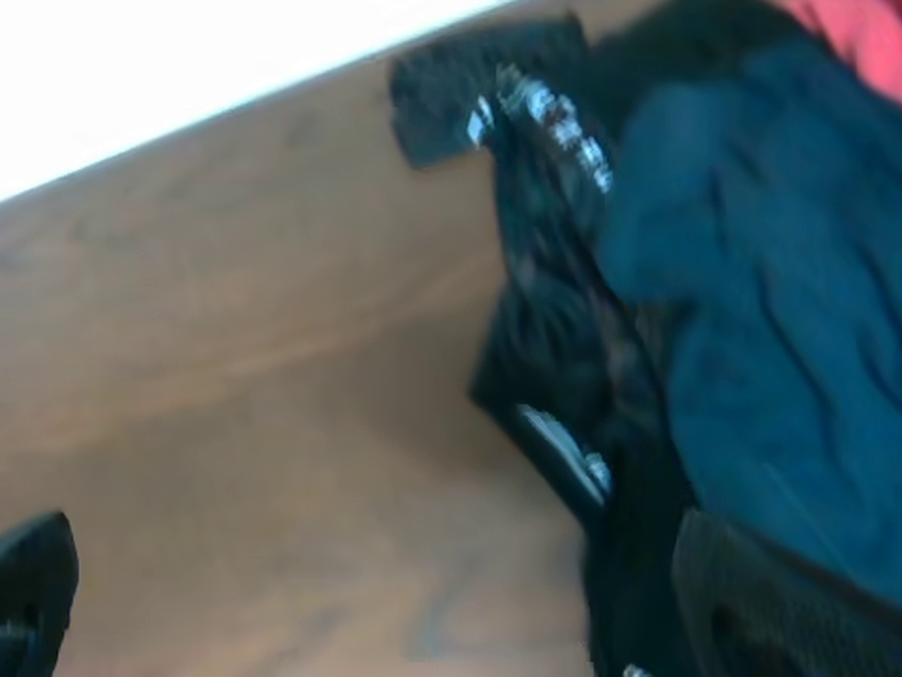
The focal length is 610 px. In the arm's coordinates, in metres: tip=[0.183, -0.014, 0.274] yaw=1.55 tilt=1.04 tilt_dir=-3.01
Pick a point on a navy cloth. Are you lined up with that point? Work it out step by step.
Navy cloth: pixel (792, 228)
Where the gripper would land, going straight down: below the picture
Error right in the picture ≈ 0.212 m
Error up in the picture ≈ 0.249 m
Picture right, in the arm's axes = (cos(yaw), sin(yaw)) = (cos(1.55), sin(1.55)) = (0.021, 1.000)
Picture up, in the arm's axes = (-sin(yaw), cos(yaw)) = (-1.000, 0.021)
Move = error right × picture right + error up × picture up = 0.212 × (0.021, 1.000) + 0.249 × (-1.000, 0.021) = (-0.245, 0.217) m
Goal = tip + move = (0.183, -0.014) + (-0.245, 0.217) = (-0.062, 0.203) m
Distance to move = √((-0.245)² + 0.217²) = 0.327 m
Lined up (within 0.02 m)? 0.327 ≥ 0.02, so no
